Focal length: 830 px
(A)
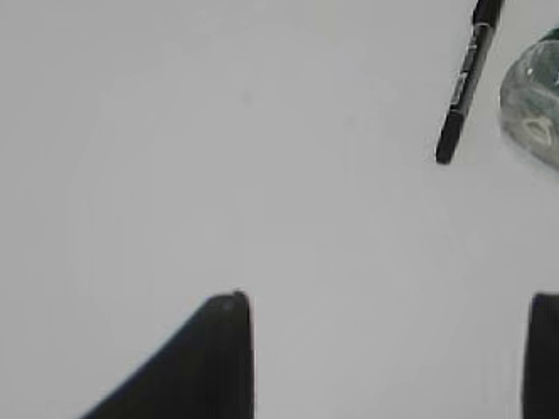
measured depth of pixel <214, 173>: 41 centimeters
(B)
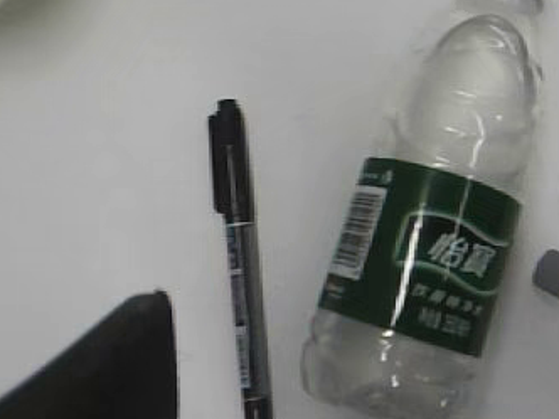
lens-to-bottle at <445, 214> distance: 26 centimeters
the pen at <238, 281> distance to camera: 31 centimeters
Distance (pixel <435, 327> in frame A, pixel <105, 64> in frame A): 23 centimeters
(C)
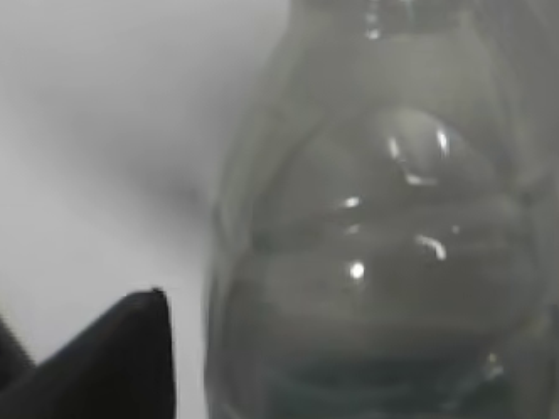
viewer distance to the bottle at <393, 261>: 15 centimeters
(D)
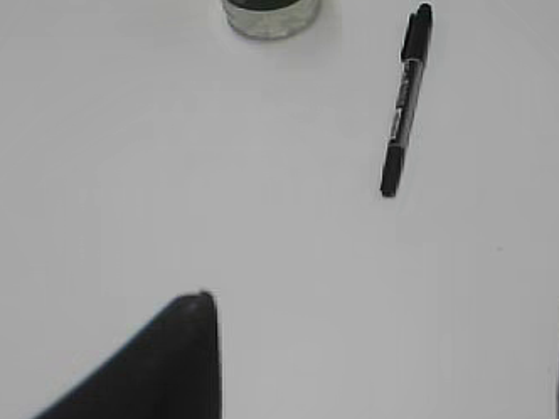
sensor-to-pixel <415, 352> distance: 37 centimeters
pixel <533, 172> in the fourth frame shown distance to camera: 42 centimeters
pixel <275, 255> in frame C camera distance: 16 centimeters
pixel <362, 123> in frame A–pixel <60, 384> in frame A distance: 18 centimeters
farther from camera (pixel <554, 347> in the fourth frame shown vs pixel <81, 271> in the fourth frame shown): pixel <81, 271> in the fourth frame shown
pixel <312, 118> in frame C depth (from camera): 15 centimeters
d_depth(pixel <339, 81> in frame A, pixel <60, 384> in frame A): 7 centimeters
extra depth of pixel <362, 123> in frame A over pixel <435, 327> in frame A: 6 centimeters
